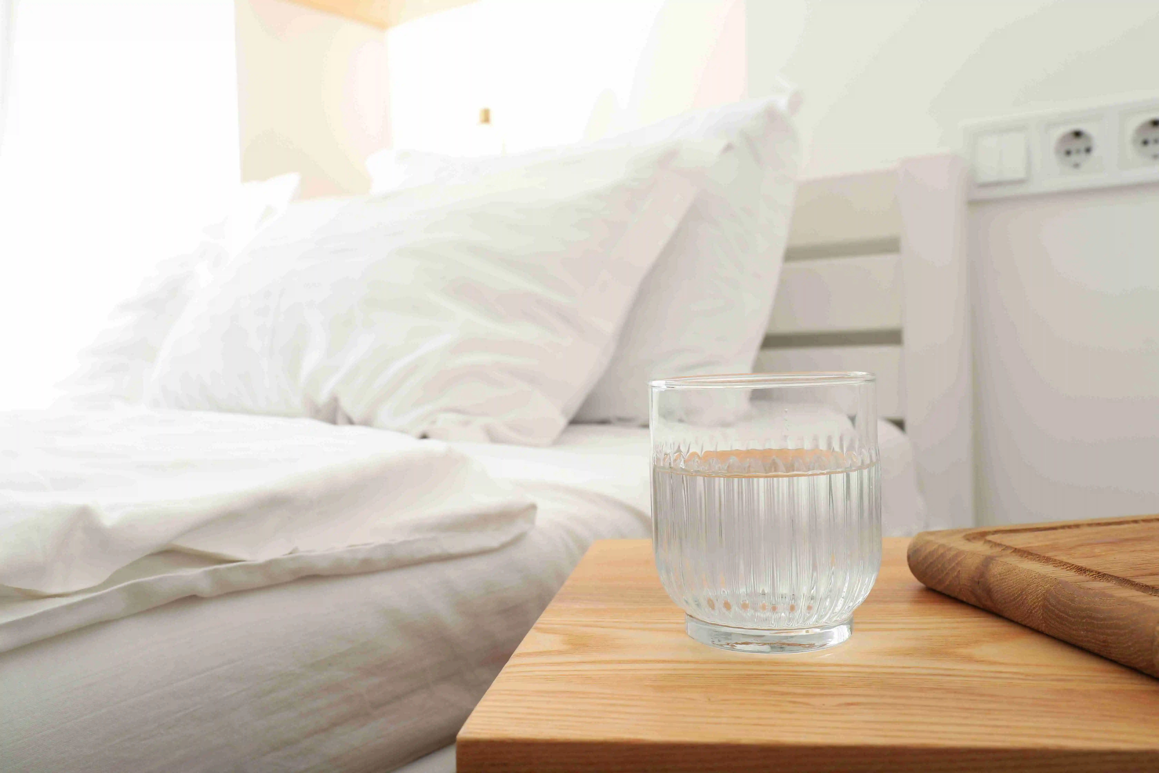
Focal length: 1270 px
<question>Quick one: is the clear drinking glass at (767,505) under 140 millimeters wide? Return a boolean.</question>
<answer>true</answer>
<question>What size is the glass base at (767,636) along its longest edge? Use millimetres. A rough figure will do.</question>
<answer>From one end to the other, the glass base at (767,636) is roughly 56 millimeters.</answer>
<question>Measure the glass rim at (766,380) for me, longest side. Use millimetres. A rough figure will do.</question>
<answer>A ruler laid along the glass rim at (766,380) would read about 78 millimeters.</answer>
